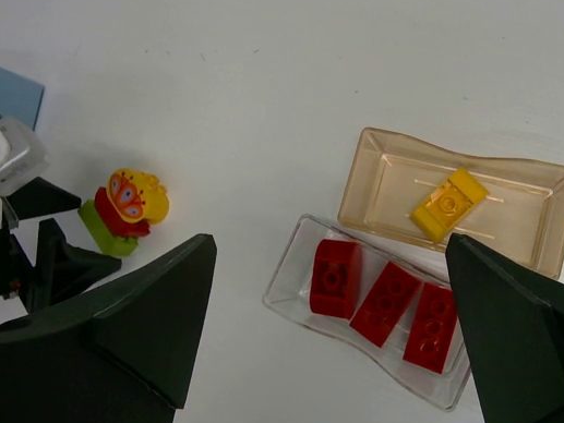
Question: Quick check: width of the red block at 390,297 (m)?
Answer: Probably around 0.031m.

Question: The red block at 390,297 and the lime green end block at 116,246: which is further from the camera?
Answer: The lime green end block lies farther out.

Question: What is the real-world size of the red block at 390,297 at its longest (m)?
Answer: around 0.062m

